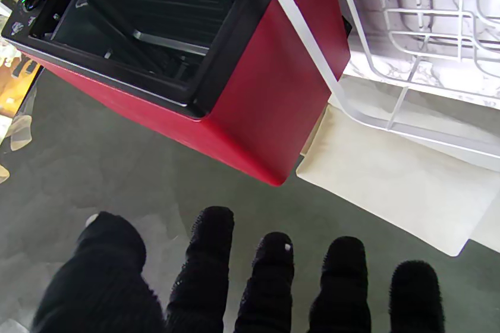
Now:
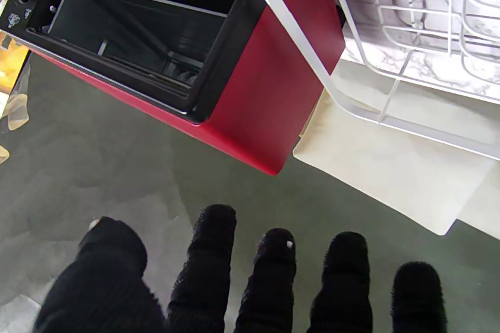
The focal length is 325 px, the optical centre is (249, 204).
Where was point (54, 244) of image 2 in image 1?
[49, 266]
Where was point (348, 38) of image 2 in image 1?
[353, 50]
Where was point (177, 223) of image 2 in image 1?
[176, 242]
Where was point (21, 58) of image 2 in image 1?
[29, 83]
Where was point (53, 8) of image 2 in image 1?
[57, 16]
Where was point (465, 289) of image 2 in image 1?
[482, 315]
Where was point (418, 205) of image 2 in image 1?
[428, 225]
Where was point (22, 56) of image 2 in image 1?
[30, 81]
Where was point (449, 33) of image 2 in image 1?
[458, 38]
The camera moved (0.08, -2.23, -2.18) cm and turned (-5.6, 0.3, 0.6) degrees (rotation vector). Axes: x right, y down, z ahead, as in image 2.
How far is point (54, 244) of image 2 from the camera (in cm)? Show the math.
Same point in image 1: (49, 266)
Lens distortion: small
Without the rotation = (49, 266) rotated by (5.6, -0.3, -0.6) degrees = (50, 236)
Disparity in y = 236 - 244 = -8 px, too small to triangulate
Depth by eye: about 80.7 cm
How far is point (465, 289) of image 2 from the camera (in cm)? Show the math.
Same point in image 1: (482, 315)
Lens distortion: small
Without the rotation = (482, 315) rotated by (5.6, -0.3, -0.6) degrees = (474, 278)
Disparity in y = 278 - 289 = -11 px
Pixels from centre = 278 - 204 = 74 px
Depth = (focal length * move down - pixels from centre * move ahead) / disparity = (325 * (-2.23) - 74 * (-2.18)) / (-11) = (-724.75 - (-161.32)) / (-11) = -563.43 / (-11) = 51.2 cm
